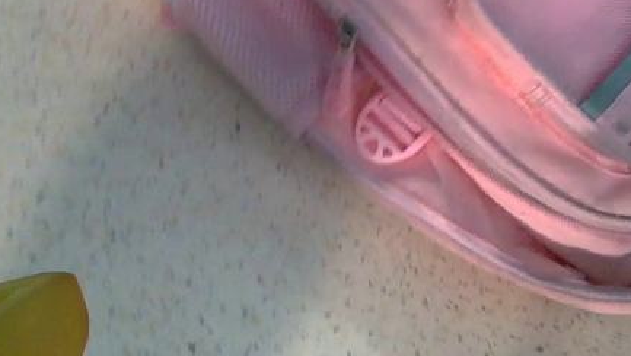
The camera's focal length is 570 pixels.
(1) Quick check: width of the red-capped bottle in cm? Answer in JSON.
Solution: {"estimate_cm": null}
(2) Work out how far the round pink badge is from the camera's viewpoint. Answer in cm. Answer in JSON.
Solution: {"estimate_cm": 26.7}
